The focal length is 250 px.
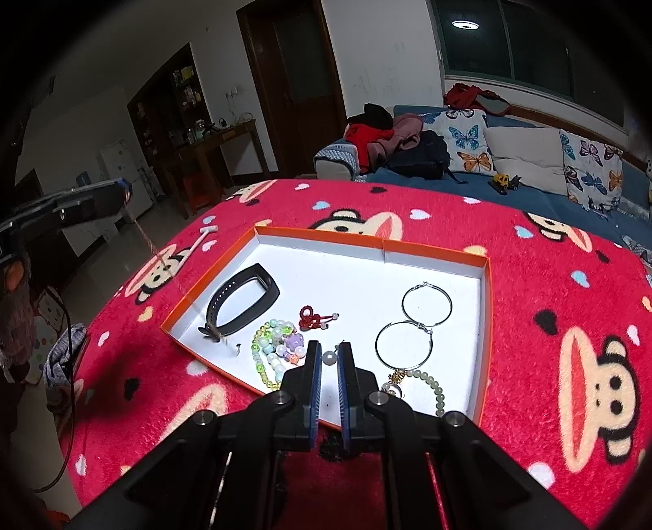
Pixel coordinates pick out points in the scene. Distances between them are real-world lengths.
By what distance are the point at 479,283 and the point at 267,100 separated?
2.201 m

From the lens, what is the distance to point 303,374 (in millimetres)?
95

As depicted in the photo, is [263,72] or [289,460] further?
[263,72]

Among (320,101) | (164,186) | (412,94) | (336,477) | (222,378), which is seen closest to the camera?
(336,477)

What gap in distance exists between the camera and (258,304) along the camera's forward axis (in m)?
0.224

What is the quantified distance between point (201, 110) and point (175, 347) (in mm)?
2948

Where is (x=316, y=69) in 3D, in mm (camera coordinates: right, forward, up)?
(-85, 1429, 1642)

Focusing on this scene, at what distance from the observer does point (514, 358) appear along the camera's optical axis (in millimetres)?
152

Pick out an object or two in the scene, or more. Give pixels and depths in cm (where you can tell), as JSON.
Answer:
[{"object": "thin chain", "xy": [163, 261]}, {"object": "black wristband", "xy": [245, 298], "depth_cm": 25.1}, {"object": "shallow tray", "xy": [485, 326], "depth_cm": 16.0}, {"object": "small red knot charm", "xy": [312, 318], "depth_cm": 21.0}, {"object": "single white pearl", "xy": [328, 358]}]

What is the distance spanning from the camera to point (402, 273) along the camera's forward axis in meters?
0.235

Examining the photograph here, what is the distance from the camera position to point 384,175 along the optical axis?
113.3 centimetres

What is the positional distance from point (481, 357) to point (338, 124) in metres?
2.004

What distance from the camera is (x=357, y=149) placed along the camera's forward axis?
3.622 feet

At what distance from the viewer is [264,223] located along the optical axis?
369 mm

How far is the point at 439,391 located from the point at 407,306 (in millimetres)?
80

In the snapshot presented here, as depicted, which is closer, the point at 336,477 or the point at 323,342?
the point at 336,477

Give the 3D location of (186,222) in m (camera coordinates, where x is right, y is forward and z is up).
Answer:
(-1.402, 2.182, 0.596)

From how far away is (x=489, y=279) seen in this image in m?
0.179
